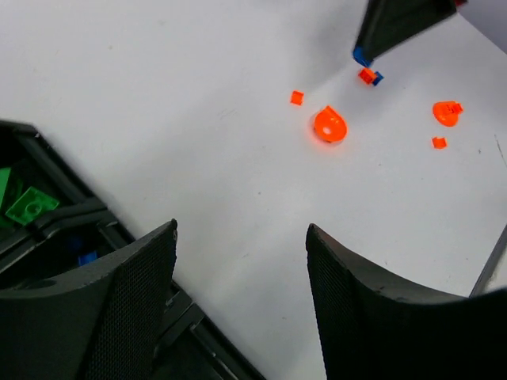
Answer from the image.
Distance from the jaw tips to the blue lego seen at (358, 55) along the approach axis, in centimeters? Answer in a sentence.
The gripper's remaining advance to be level with the blue lego seen at (358, 55) is 22.0 centimetres.
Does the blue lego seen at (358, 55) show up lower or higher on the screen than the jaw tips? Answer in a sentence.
The blue lego seen at (358, 55) is higher in the picture.
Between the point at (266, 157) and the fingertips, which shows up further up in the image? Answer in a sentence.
The point at (266, 157) is further up in the image.
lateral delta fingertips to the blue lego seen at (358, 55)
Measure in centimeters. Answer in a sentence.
With respect to the gripper tips, the lateral displacement of the blue lego seen at (358, 55) is 10.9 centimetres to the right.
